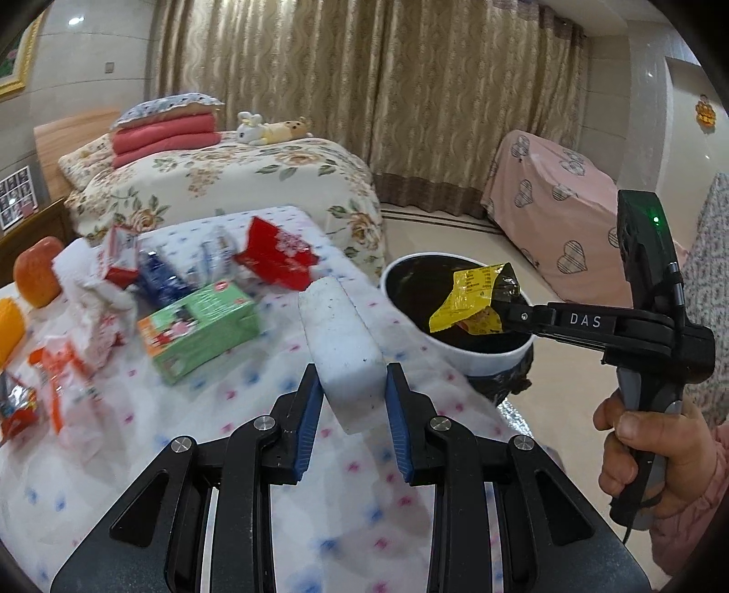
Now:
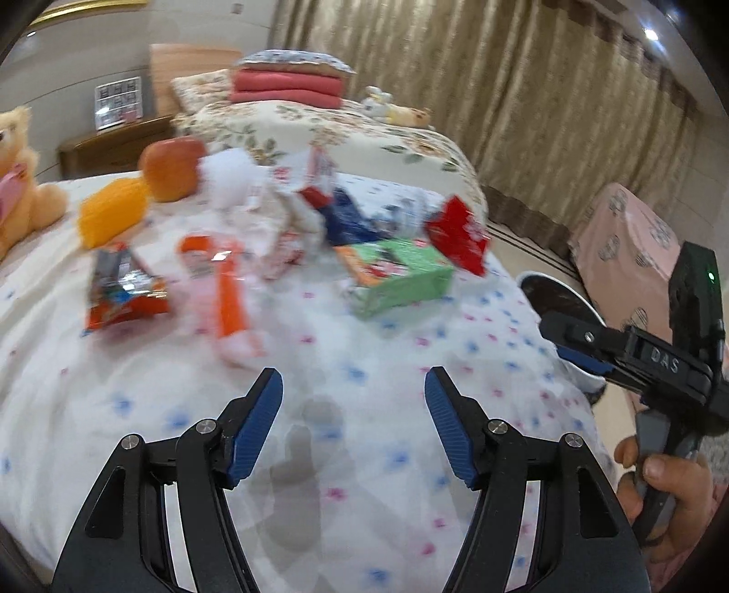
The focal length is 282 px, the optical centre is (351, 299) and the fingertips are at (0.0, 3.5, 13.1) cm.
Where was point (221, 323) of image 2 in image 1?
[55, 424]
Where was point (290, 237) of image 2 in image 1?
[108, 322]
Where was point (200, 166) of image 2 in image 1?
[53, 268]
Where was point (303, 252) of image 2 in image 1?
[121, 332]
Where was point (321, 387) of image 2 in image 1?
[136, 462]
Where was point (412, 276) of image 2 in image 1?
[200, 330]
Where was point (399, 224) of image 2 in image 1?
[198, 273]
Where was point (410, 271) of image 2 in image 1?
[199, 325]
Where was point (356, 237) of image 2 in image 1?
[172, 298]
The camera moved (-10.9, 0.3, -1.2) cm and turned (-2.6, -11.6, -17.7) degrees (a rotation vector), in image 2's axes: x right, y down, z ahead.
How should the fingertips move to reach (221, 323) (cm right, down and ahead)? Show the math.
Same point in image 1: (55, 424)
Lens distortion: too large to triangulate
Depth ≈ 13.0 cm
Right of the camera ≈ -6.5 cm
Down from the camera ≈ 1.2 cm
Offset = (right, down, depth) − fingertips = (-6.5, 1.2, 13.0) − (0.0, 3.5, 13.1) = (-6.5, -2.3, -0.1) cm
Between the fingers? no
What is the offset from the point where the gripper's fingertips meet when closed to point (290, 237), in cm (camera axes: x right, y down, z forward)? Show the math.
Same point in image 1: (108, 322)
Lens distortion: too large to triangulate
Depth ≈ 21.0 cm
Right of the camera ≈ -4.7 cm
Down from the camera ≈ -4.8 cm
Offset = (right, down, depth) − fingertips = (-4.7, -4.8, 21.0) − (0.0, 3.5, 13.1) = (-4.7, -8.3, 7.9) cm
Between the fingers? no
